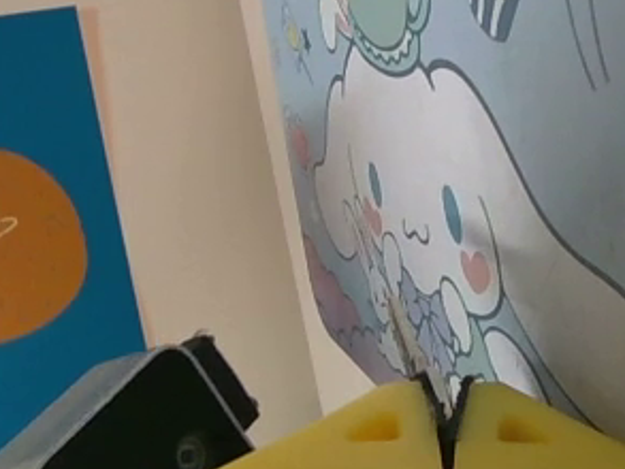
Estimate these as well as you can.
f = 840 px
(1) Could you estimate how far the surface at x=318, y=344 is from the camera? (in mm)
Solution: 680 millimetres
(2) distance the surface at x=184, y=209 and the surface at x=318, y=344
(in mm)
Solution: 189 millimetres
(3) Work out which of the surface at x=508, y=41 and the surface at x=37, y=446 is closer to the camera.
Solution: The surface at x=508, y=41
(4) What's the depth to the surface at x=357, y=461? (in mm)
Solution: 76 millimetres
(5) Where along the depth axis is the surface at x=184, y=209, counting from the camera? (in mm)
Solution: 778 millimetres
